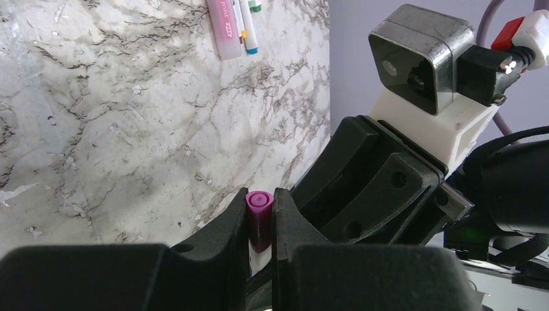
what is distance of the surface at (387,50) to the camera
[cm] It's about 13.5 cm away.
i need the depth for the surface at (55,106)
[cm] 15.8 cm or so.
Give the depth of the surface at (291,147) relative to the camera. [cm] I'd estimate 48.7 cm.
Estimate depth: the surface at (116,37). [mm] I'd say 187 mm.
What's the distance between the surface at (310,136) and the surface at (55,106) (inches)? That's roughly 18.1 in.
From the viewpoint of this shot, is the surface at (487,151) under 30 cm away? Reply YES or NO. YES.
